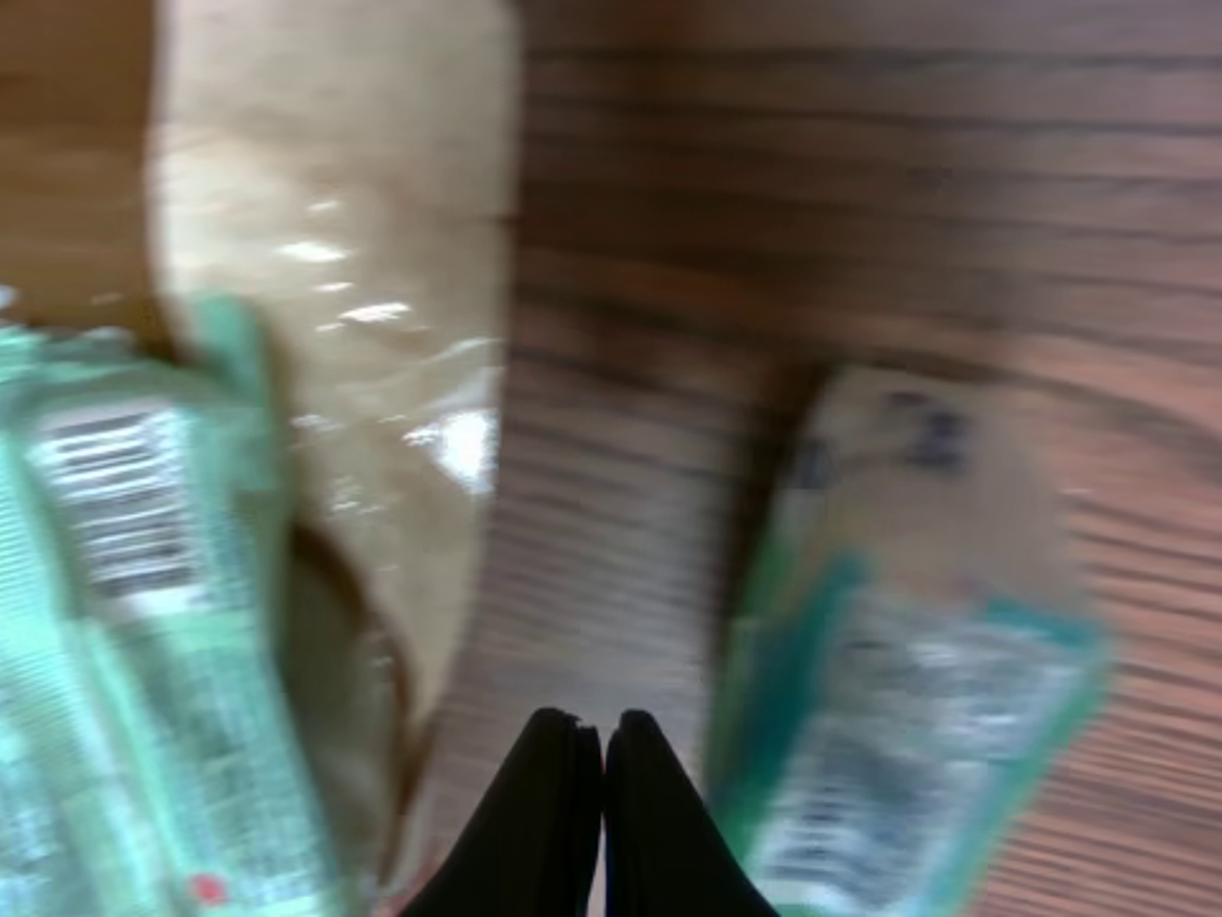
Does the width of the barcode at pixel (x=113, y=457) exceed 0.03 m? True or false? false
Depth comparison between the barcode at pixel (x=113, y=457) and the teal packet at pixel (x=912, y=689): which is farther? Tell me briefly. the barcode
How long is the barcode at pixel (x=113, y=457) at its longest point? Round it. Tell me briefly. I'd say 0.02 m.
